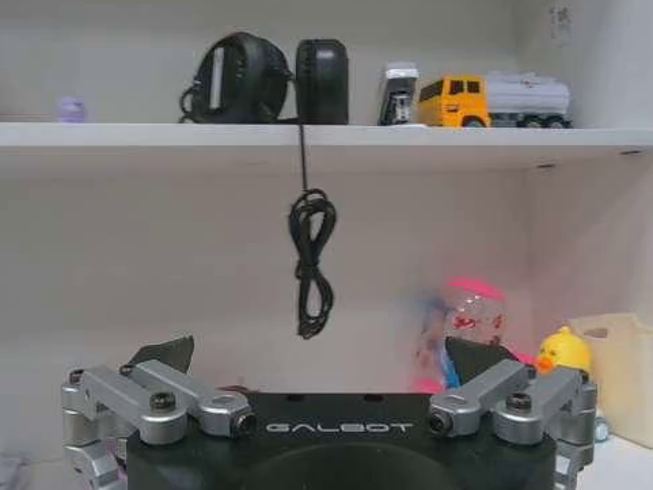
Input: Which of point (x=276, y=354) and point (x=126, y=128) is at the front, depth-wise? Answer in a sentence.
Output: Of point (x=276, y=354) and point (x=126, y=128), the camera is closer to point (x=126, y=128).
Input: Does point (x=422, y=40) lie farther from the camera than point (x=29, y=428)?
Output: yes
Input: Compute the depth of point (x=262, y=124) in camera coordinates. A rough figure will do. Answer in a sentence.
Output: The camera sees point (x=262, y=124) at a depth of 480 mm.
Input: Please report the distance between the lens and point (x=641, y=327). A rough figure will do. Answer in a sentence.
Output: The range from the camera to point (x=641, y=327) is 681 mm.
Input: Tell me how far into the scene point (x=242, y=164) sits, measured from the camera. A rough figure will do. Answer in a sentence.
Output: Point (x=242, y=164) lies at roughly 569 mm from the camera.
